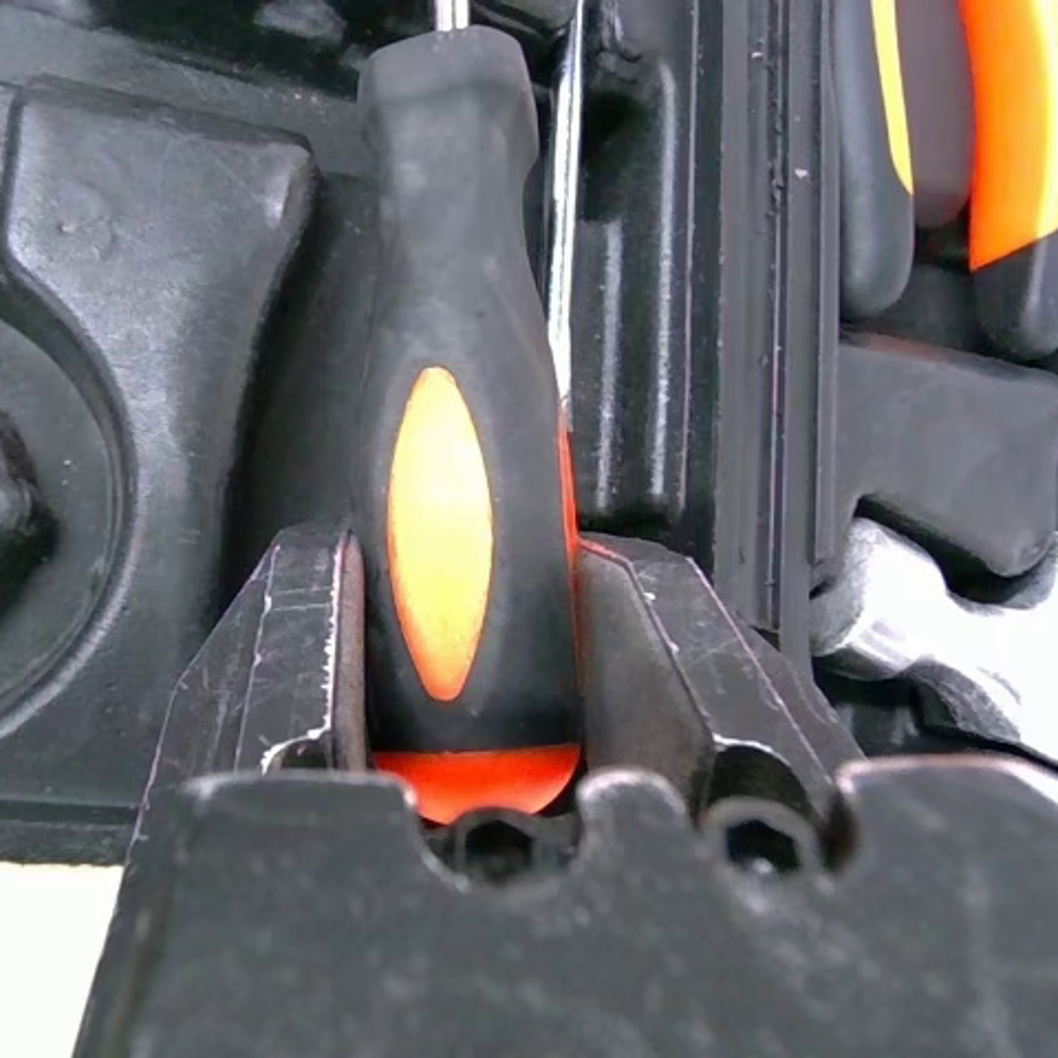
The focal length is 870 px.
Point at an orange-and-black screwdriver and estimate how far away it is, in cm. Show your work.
Location: (452, 516)
Edge pixels: (362, 416), (555, 403)
Size in pixels = √((555 - 362)² + (416 - 403)²) = 193 px
Physical size ≈ 2.0 cm
Depth = focal length × physical size / size in pixels = 870 × 2.0 / 193 = 9.0 cm
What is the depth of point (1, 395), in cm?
9.5
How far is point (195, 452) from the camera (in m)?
0.098
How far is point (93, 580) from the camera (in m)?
0.093
